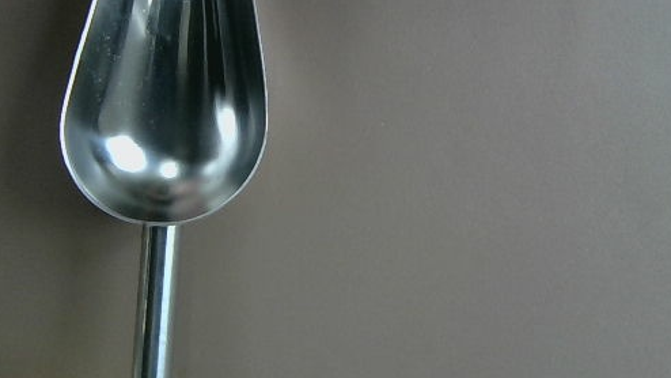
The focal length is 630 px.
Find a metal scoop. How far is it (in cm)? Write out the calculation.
Position in the image: (163, 75)
Opposite edges: (61, 152), (232, 198)
Apparent size = sqrt((232 - 61)**2 + (198 - 152)**2) = 177 px
Physical size ~ 8.2 cm
Distance from the camera = focal length * physical size / apparent size = 630 * 8.2 / 177 = 29.2 cm
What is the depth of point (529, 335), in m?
0.361
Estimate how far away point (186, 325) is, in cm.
35.1
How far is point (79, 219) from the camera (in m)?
0.342
